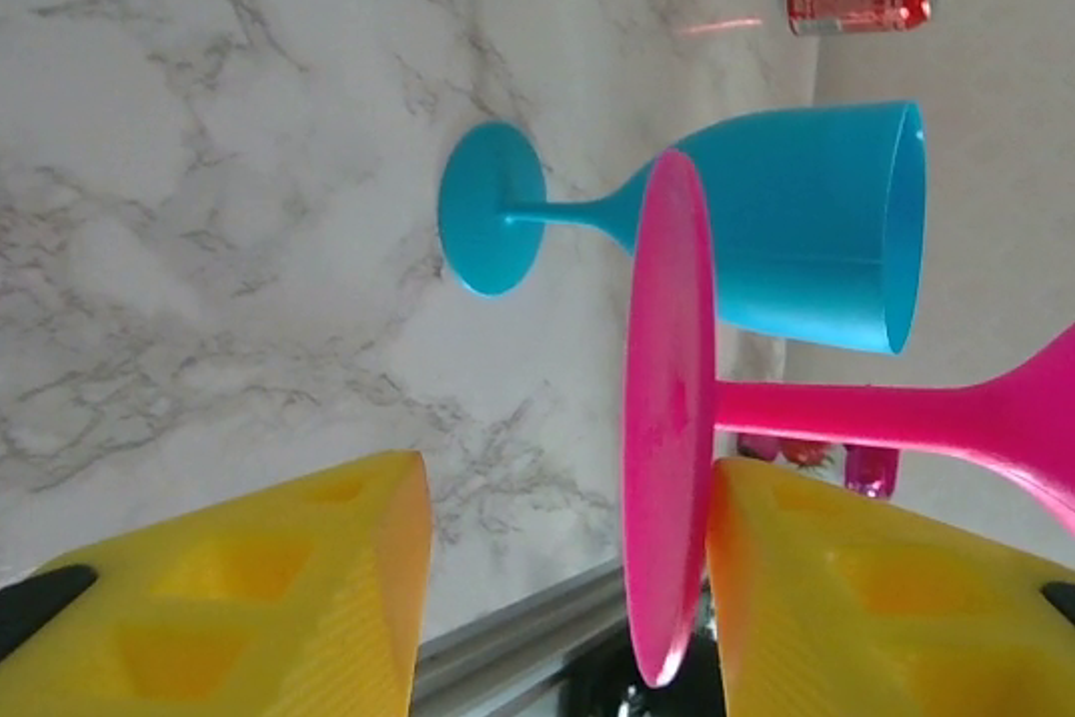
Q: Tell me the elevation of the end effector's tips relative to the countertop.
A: Approximately 158 mm.
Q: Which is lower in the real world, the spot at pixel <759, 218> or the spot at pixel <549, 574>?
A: The spot at pixel <549, 574>.
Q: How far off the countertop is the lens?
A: Approximately 204 mm.
